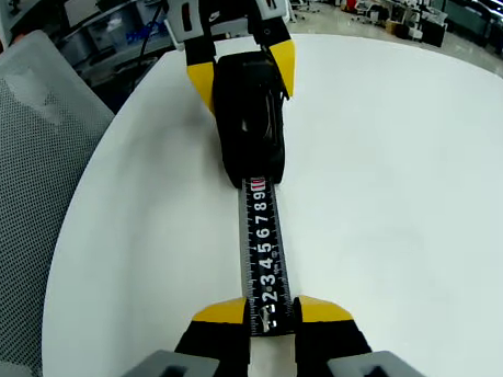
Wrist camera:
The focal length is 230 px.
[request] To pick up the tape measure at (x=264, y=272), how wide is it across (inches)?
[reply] 0.9 inches
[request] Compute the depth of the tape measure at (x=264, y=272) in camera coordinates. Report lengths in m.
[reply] 0.125 metres
